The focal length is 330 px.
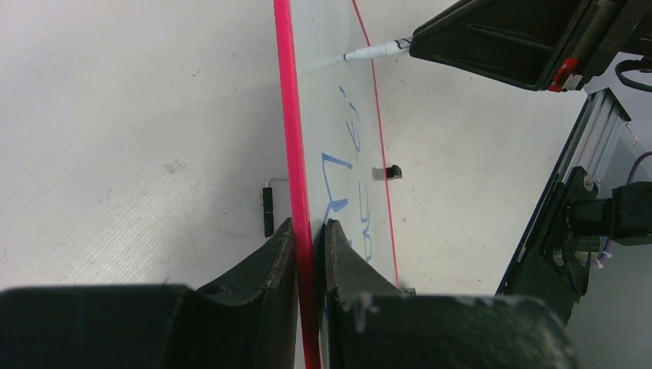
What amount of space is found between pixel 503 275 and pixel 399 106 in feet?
0.979

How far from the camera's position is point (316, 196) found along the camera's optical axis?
13.5 cm

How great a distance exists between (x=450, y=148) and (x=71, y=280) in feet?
1.543

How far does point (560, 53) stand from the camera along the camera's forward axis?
181 mm

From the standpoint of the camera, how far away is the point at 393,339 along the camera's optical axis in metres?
0.031

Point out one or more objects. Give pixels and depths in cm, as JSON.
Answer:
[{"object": "whiteboard", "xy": [338, 123], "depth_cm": 19.0}, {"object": "marker", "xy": [377, 51], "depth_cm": 22.8}]

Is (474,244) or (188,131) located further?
(474,244)

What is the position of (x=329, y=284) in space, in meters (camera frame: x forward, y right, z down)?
(0.080, 0.001, 0.023)

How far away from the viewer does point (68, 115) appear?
0.986 feet

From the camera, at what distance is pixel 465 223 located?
47.9 centimetres

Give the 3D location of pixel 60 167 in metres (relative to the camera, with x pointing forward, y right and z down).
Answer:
(0.294, -0.236, -0.019)

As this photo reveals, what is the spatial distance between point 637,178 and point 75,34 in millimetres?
972

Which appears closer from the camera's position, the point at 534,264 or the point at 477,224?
the point at 477,224

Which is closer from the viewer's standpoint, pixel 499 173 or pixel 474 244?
pixel 474 244

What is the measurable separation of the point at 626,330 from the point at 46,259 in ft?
2.899

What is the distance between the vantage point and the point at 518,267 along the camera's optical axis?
51.2cm

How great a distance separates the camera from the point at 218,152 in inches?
13.80

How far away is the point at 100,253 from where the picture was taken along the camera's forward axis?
0.298 metres
